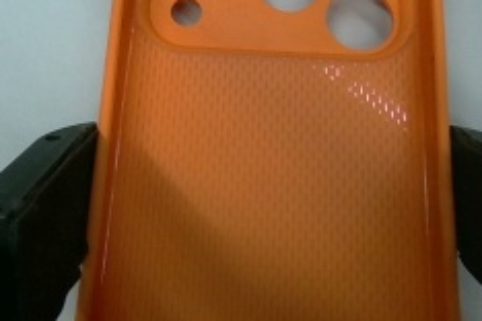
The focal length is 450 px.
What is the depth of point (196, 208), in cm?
8.6
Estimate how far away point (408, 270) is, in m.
0.083
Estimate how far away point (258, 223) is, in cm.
8.5
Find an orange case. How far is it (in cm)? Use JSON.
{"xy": [270, 233], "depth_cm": 8.5}
